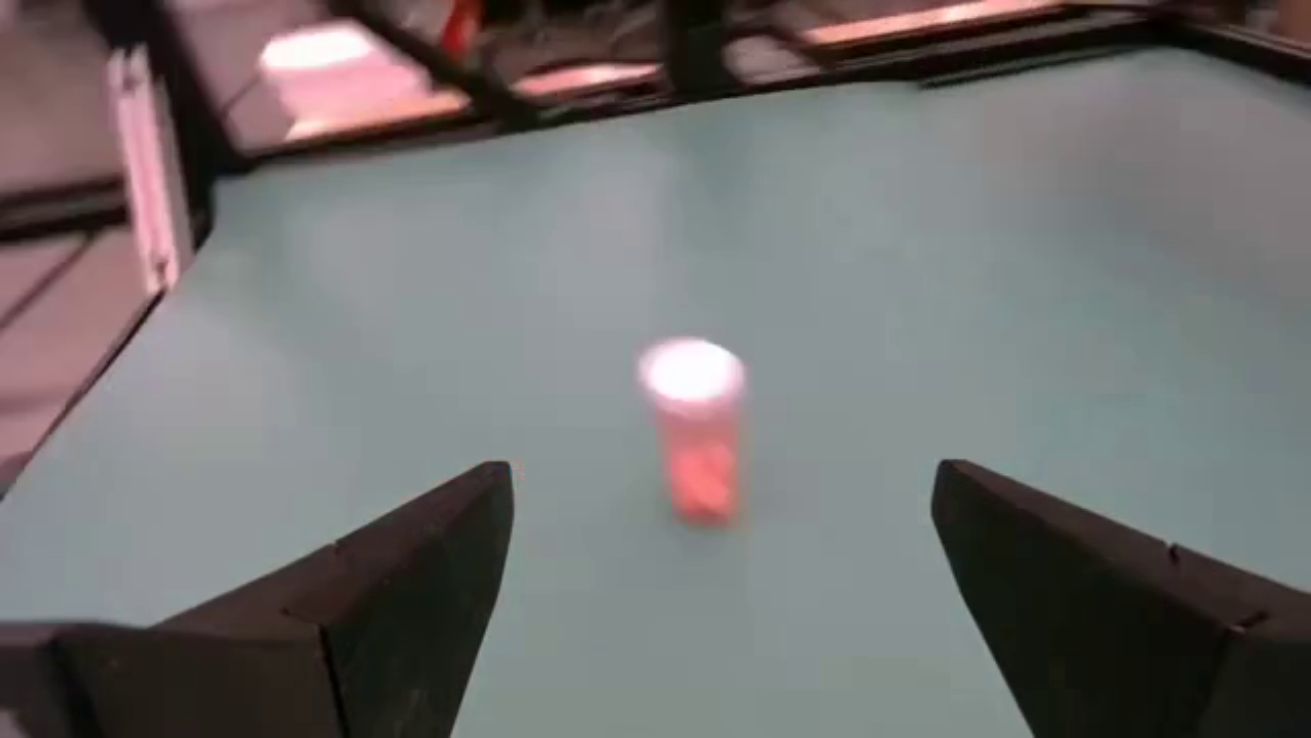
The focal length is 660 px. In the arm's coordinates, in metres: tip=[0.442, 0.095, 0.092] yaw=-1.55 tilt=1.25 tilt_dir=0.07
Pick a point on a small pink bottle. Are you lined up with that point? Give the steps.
Small pink bottle: at (689, 370)
Where the gripper would land if lowered straight down: (751, 731)
Gap right in the image ≈ -0.006 m
Gap up in the image ≈ 0.074 m
Image right, in the arm's axes = (cos(yaw), sin(yaw)) = (cos(-1.55), sin(-1.55)) = (0.021, -1.000)
Image up, in the arm's axes = (-sin(yaw), cos(yaw)) = (1.000, 0.021)
Move = gap right × image right + gap up × image up = -0.006 × (0.021, -1.000) + 0.074 × (1.000, 0.021) = (0.074, 0.008) m
New position = tip + move = (0.442, 0.095) + (0.074, 0.008) = (0.516, 0.103) m
Length of the move = √(0.074² + 0.008²) = 0.074 m
Lined up (within 0.02 m)? 0.074 ≥ 0.02, so no
